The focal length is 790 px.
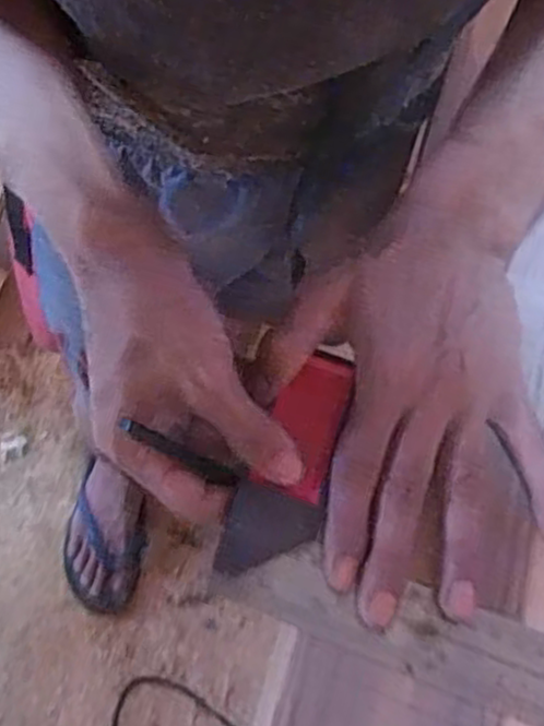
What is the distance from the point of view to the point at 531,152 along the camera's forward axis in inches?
15.49

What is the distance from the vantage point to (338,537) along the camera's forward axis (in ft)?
1.272

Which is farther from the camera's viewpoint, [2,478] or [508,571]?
[2,478]

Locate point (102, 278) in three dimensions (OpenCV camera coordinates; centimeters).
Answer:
(-7.7, -3.8, 34.9)

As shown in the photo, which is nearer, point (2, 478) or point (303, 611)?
point (303, 611)

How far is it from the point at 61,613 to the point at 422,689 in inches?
38.83

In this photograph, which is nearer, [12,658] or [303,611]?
[303,611]

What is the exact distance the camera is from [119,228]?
353 mm

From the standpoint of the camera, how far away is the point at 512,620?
392 millimetres

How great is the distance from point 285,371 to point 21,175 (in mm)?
158

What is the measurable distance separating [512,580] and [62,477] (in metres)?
0.992

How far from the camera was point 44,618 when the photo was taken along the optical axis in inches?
48.97

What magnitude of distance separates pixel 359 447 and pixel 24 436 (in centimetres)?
98.7

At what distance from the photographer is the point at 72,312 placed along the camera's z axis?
62.2cm

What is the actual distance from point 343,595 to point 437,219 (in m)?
0.183

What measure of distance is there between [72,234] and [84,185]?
0.023m

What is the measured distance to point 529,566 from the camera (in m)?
0.400

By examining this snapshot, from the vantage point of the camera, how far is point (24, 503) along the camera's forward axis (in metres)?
1.262

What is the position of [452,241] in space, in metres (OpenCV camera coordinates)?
(0.088, -0.063, 0.408)

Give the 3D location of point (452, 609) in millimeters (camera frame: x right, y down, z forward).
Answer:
(75, 103, 383)

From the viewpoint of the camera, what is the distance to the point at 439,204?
405mm
